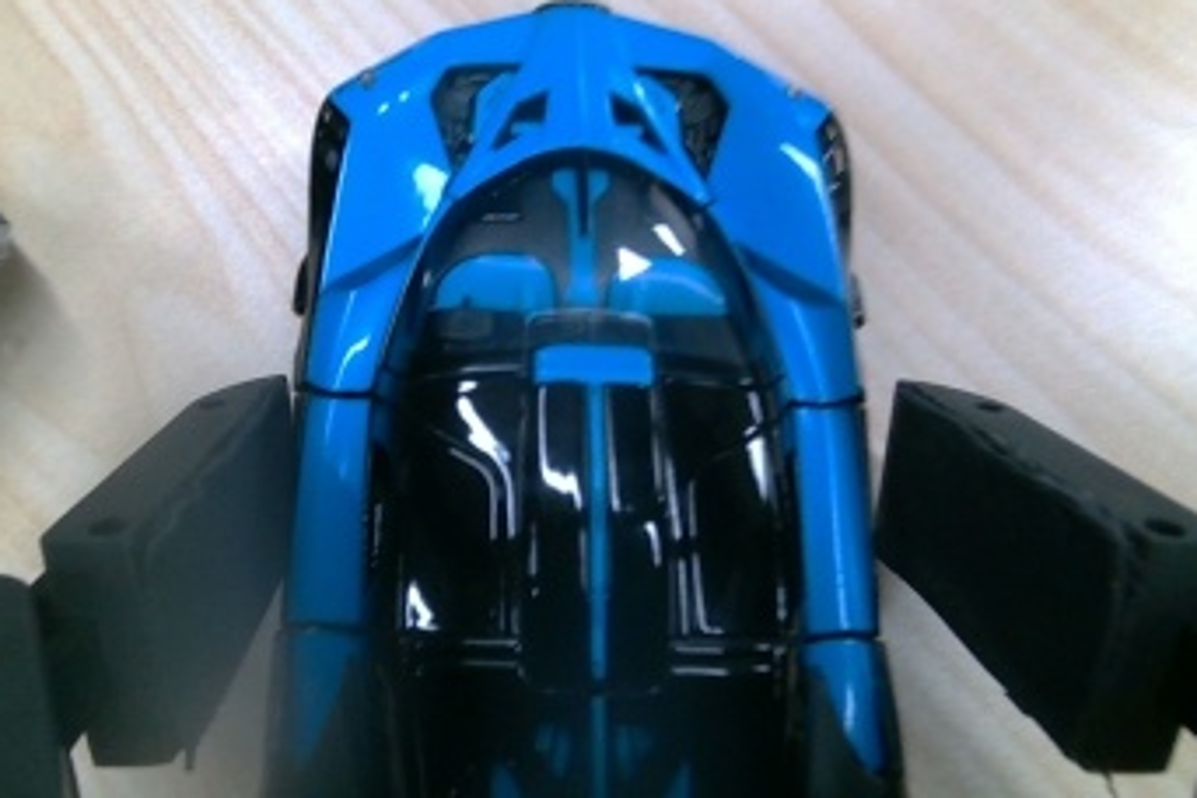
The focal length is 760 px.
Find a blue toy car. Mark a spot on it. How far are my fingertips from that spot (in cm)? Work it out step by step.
Where the fingertips would meet: pixel (580, 421), depth ≈ 11.2 cm
Blue toy car: pixel (579, 603), depth ≈ 6.2 cm
Ahead = object depth - fingertip depth = 6.2 - 11.2 = -5.0 cm
Right of the fingertips ≈ -0.4 cm
Down from the fingertips ≈ 1.2 cm
Total distance = sqrt(ahead^2 + right^2 + down^2) = sqrt((-5.0)^2 + (-0.4)^2 + 1.2^2) = 5.2 cm
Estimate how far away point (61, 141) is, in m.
0.120
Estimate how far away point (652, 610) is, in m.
0.063
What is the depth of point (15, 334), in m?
0.110
